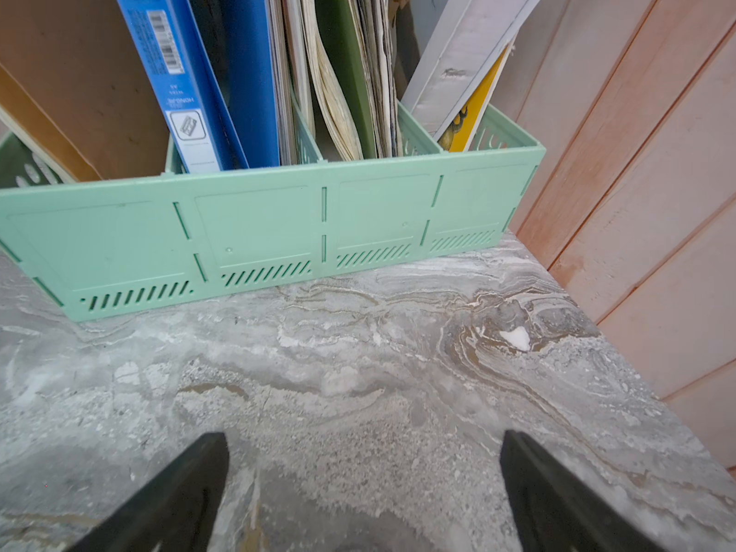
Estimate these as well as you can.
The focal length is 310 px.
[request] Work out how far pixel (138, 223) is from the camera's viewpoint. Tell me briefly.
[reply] Approximately 16.7 cm.
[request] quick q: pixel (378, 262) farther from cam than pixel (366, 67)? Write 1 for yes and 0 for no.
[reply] 1
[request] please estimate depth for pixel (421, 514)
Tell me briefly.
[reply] Approximately 15.5 cm.
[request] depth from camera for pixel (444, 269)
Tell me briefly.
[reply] 26.8 cm or so.
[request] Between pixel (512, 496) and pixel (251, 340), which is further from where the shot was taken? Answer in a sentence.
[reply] It would be pixel (251, 340).
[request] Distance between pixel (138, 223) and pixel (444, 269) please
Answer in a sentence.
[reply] I get 21.7 cm.
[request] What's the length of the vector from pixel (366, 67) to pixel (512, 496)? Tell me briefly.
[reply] Just about 20.3 cm.
